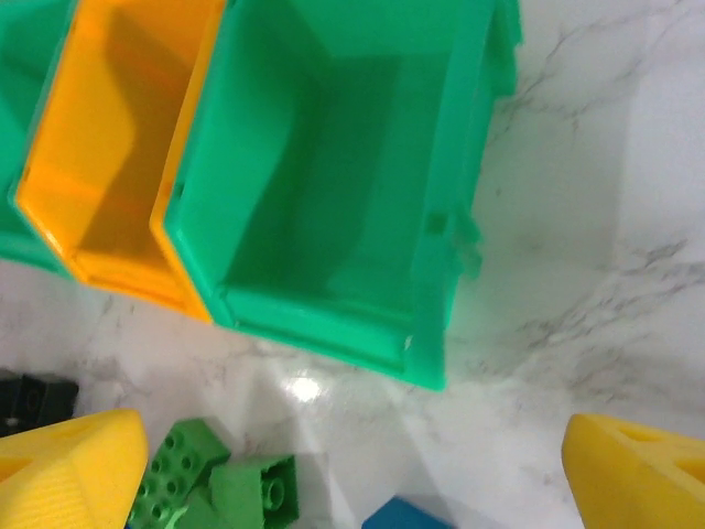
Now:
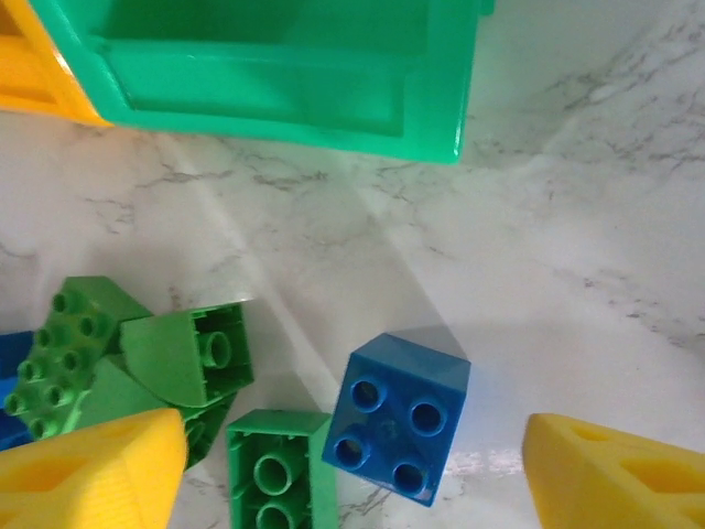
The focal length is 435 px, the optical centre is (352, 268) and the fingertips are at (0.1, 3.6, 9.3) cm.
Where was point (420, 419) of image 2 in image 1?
out of view
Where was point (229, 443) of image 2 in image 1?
out of view
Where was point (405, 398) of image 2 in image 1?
out of view
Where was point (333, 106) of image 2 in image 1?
[361, 347]
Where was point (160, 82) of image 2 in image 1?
[255, 314]
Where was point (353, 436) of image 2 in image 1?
out of view
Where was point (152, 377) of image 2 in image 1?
[228, 512]
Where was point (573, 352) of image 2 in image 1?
out of view
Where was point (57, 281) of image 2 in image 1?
[168, 418]
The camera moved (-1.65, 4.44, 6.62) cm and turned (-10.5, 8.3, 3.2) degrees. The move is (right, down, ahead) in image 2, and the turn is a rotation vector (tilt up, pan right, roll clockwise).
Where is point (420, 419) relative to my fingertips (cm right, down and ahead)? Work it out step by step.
In image 1: out of view, so can't triangulate
Estimated depth ~ 11.0 cm
Right of the camera = (x - centre x) * depth / focal length = (420 - 352) * 11.0 / 435 = 1.7 cm
Down from the camera = (y - centre y) * depth / focal length = (419 - 268) * 11.0 / 435 = 3.8 cm
From the fingertips = (right, down, depth) - fingertips = (1.7, 3.8, 11.0) - (0.1, 3.6, 9.3) = (1.6, 0.2, 1.7) cm
Between the fingers? maybe
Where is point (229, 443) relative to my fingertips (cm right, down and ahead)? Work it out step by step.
In image 1: out of view, so can't triangulate
Estimated depth ~ 14.2 cm
Right of the camera = (x - centre x) * depth / focal length = (229 - 352) * 14.2 / 435 = -4.0 cm
Down from the camera = (y - centre y) * depth / focal length = (443 - 268) * 14.2 / 435 = 5.7 cm
From the fingertips = (right, down, depth) - fingertips = (-4.0, 5.7, 14.2) - (0.1, 3.6, 9.3) = (-4.1, 2.1, 4.9) cm
Between the fingers? no
